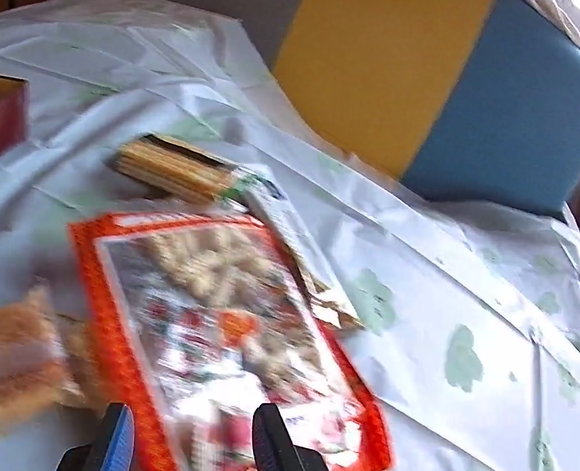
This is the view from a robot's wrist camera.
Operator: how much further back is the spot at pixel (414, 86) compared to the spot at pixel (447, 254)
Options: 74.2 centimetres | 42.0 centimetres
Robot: 42.0 centimetres
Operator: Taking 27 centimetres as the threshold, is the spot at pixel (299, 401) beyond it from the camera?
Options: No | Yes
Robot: No
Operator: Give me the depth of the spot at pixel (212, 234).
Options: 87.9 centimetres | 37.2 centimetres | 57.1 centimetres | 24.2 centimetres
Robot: 24.2 centimetres
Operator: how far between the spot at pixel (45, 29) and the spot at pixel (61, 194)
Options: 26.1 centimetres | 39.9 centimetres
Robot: 39.9 centimetres
